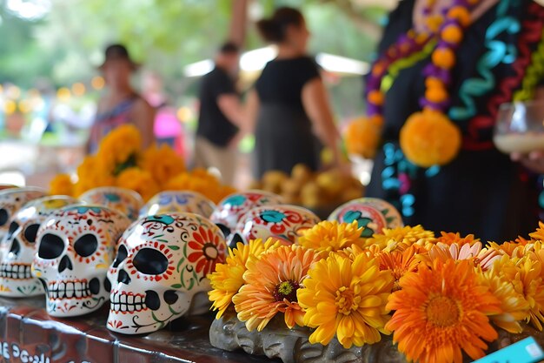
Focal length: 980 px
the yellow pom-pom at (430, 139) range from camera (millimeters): 1442
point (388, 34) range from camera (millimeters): 1614
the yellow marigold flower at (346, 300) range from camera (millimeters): 890
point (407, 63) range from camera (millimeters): 1542
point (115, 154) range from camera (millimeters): 1506
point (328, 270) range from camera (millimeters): 898
